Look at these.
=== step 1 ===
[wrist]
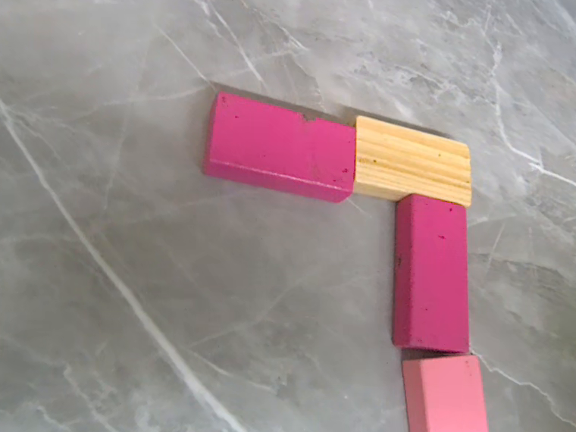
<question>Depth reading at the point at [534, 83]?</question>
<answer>about 0.28 metres</answer>
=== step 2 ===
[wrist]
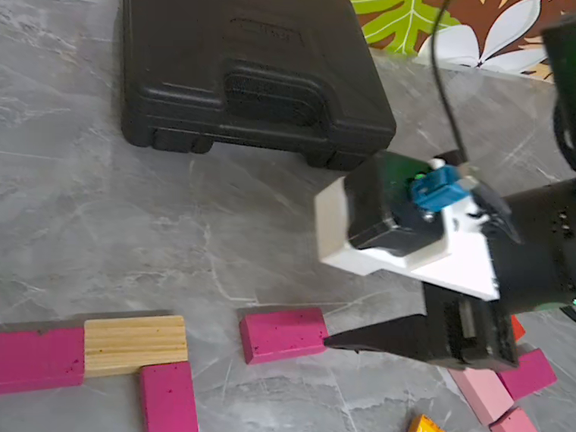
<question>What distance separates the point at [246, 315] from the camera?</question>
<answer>about 0.35 metres</answer>
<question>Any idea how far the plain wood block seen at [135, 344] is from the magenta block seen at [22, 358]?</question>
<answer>about 0.06 metres</answer>
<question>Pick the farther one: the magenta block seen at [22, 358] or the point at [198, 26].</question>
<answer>the point at [198, 26]</answer>
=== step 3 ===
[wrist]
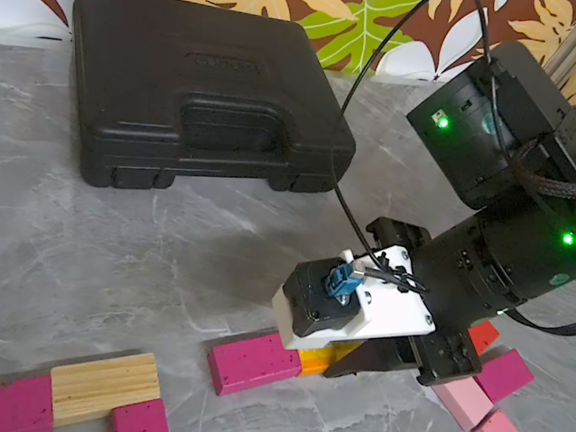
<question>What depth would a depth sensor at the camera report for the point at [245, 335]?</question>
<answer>about 0.38 metres</answer>
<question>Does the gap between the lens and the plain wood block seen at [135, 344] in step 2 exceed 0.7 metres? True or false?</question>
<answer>false</answer>
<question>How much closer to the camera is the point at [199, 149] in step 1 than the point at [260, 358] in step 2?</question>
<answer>0.14 metres</answer>
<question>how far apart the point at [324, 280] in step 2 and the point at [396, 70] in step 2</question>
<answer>about 0.32 metres</answer>
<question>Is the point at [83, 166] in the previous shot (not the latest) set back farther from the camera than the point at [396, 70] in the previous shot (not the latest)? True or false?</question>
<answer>false</answer>
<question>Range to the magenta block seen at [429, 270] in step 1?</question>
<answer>about 0.21 metres</answer>
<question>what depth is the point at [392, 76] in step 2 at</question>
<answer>about 0.61 metres</answer>
